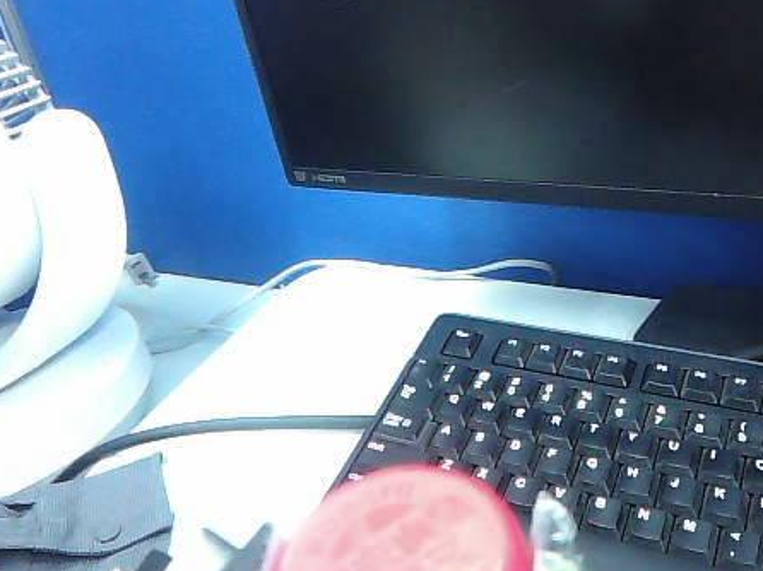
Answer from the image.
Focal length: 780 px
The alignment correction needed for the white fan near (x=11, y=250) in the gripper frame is 27.1 cm to the left and 16.7 cm down.
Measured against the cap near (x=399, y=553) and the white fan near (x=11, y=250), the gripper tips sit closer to the cap.
